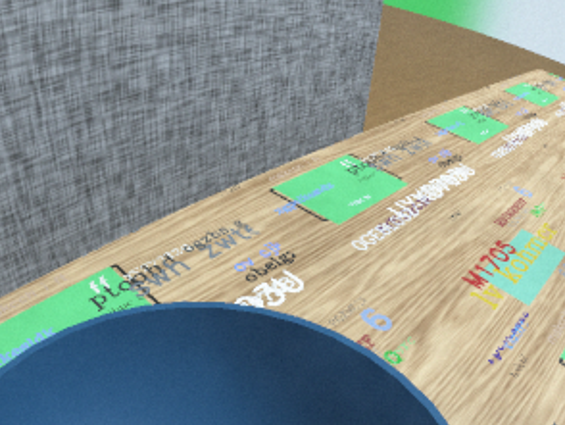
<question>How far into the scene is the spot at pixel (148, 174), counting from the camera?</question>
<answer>72.2 cm</answer>
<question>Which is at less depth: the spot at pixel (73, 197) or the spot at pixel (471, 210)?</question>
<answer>the spot at pixel (471, 210)</answer>
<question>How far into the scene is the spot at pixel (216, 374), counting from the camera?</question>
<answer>18.1 cm</answer>
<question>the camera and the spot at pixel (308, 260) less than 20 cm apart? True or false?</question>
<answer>false</answer>
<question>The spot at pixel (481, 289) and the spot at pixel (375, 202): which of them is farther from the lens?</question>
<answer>the spot at pixel (375, 202)</answer>
